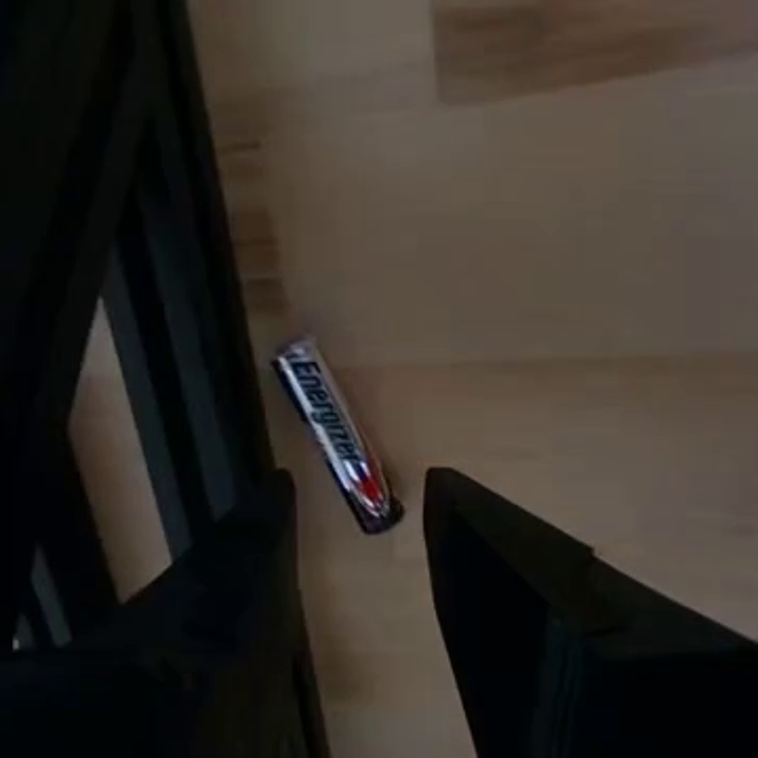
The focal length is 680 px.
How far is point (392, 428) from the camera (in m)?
0.141
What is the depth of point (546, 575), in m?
0.069
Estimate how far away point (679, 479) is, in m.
0.127
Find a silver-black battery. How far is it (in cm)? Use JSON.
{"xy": [337, 439], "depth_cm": 14.0}
